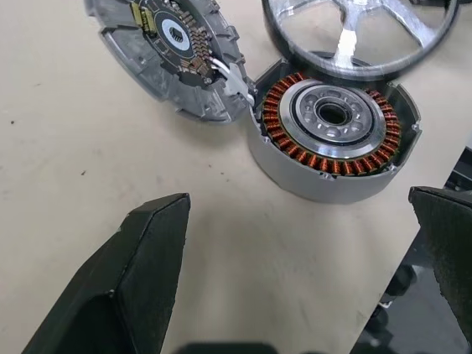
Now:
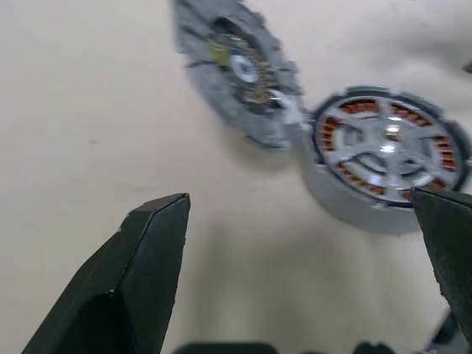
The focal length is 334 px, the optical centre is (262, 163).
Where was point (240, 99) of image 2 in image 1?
[172, 69]
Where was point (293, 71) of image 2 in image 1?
[234, 37]
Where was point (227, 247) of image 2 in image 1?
hidden
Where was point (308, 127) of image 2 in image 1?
[252, 98]
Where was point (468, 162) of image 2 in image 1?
[414, 127]
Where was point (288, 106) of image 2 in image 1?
[229, 75]
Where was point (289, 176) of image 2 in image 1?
[235, 149]
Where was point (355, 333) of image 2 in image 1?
[308, 306]
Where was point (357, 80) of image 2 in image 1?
[303, 42]
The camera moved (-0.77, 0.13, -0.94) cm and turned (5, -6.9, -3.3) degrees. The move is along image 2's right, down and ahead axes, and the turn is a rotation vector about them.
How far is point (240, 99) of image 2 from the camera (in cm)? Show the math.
Same point in image 1: (172, 69)
Lens distortion: small
With the camera's turn undone = (172, 69) rotated by (-5, 6.9, 3.3) degrees = (220, 98)
Parallax in x = 220 − 240 = -20 px
Pixels from centre = 220 − 262 = -42 px
Depth = (focal length × move right − pixels from centre × move ahead) ÷ parallax = (334 × (-0.77) − (-42) × (-0.94)) ÷ (-20) = (-257.18 − 39.48) ÷ (-20) = -296.66 ÷ (-20) = 14.8 cm
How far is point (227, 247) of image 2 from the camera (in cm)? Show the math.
Same point in image 1: hidden, so can't triangulate
Depth ≈ 15.5 cm
